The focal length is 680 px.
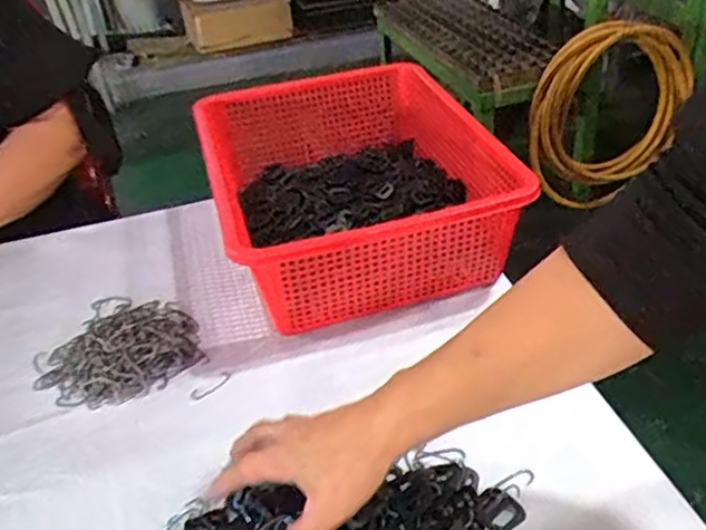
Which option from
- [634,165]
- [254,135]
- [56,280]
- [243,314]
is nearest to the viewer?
[243,314]

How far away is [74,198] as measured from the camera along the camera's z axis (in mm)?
995

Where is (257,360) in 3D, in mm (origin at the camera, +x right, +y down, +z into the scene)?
(-83, 84, 600)

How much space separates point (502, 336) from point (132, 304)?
0.427 metres

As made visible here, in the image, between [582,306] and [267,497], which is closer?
[582,306]

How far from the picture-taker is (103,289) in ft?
2.314

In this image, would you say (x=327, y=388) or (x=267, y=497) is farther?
(x=327, y=388)

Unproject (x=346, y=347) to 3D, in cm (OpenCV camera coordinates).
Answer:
(-0.5, 7.3, 59.8)

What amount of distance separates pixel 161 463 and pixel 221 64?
216.6cm

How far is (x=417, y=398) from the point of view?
0.372m

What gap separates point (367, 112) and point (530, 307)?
0.524 metres

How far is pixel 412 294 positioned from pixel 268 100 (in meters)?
0.326

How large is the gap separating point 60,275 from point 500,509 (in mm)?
512

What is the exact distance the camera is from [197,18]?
2.529m

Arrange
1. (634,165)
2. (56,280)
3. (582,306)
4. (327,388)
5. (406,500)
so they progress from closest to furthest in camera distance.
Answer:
(582,306), (406,500), (327,388), (56,280), (634,165)

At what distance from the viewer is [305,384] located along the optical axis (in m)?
0.571

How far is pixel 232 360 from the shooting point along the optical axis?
23.76 inches

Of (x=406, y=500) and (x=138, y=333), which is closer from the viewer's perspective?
(x=406, y=500)

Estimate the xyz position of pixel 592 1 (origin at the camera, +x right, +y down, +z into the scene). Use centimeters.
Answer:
(45.5, -49.9, 124.6)

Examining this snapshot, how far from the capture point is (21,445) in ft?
1.788

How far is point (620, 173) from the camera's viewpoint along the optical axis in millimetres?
1416

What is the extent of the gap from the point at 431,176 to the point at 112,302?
35.2cm

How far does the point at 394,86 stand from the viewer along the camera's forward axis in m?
0.820
